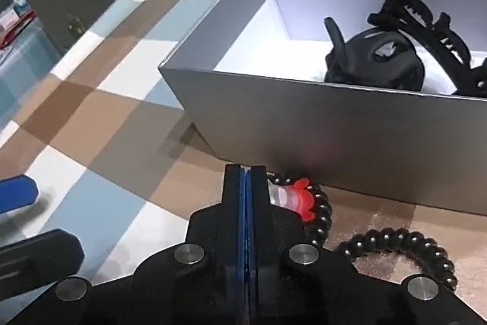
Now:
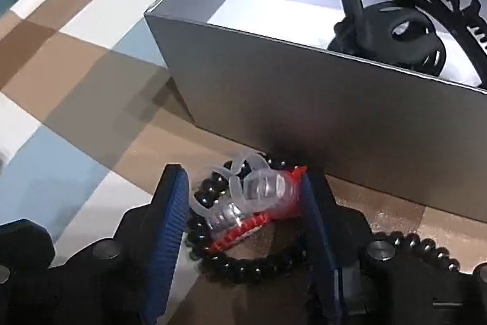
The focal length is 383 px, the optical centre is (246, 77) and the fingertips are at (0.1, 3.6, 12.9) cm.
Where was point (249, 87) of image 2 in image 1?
[254, 120]
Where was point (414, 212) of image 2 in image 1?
[406, 210]
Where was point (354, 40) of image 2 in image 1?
[339, 68]
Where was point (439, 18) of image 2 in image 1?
[414, 35]
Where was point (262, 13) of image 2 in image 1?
[267, 54]
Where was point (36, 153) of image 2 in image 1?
[82, 193]
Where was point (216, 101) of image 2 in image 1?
[229, 135]
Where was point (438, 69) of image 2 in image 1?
[418, 81]
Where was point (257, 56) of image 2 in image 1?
[257, 93]
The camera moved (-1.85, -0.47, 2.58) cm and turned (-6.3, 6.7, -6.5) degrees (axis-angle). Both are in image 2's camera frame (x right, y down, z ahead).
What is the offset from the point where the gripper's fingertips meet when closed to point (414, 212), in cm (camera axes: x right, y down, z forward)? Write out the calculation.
Same point in image 1: (406, 210)
Lens distortion: significant, but it mostly cancels in the depth
Corrected for the turn = (406, 210) rotated by (6.3, -6.7, 6.5) degrees = (339, 174)
Parallax in x = 339 - 414 = -75 px
Pixels from centre = 339 - 246 = 93 px
Depth = (focal length * move right - pixels from centre * move ahead) / parallax = (383 * (-1.85) - 93 * 2.58) / (-75) = (-708.55 - 239.94) / (-75) = -948.49 / (-75) = 12.6 cm
Right of the camera: about 6.3 cm
Down from the camera: about 5.0 cm
Offset = (right, down, depth) - fingertips = (6.3, 5.0, 12.6) - (0.1, 3.6, 12.9) = (6.2, 1.4, -0.3) cm
Would closing now pinch that exact spot? no
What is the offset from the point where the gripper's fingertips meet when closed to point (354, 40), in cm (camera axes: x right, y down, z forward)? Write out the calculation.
Same point in image 1: (339, 68)
Lens distortion: small
Corrected for the turn = (339, 68) rotated by (6.3, -6.7, 6.5) degrees = (296, 34)
Parallax in x = 296 - 354 = -58 px
Pixels from centre = 296 - 246 = 50 px
Depth = (focal length * move right - pixels from centre * move ahead) / parallax = (383 * (-1.85) - 50 * 2.58) / (-58) = (-708.55 - 129) / (-58) = -837.55 / (-58) = 14.4 cm
Right of the camera = (x - centre x) * depth / focal length = (354 - 246) * 14.4 / 383 = 4.1 cm
Down from the camera = (y - centre y) * depth / focal length = (40 - 77) * 14.4 / 383 = -1.4 cm
Offset = (right, down, depth) - fingertips = (4.1, -1.4, 14.4) - (0.1, 3.6, 12.9) = (4.0, -5.0, 1.5) cm
Would closing now pinch that exact spot? no
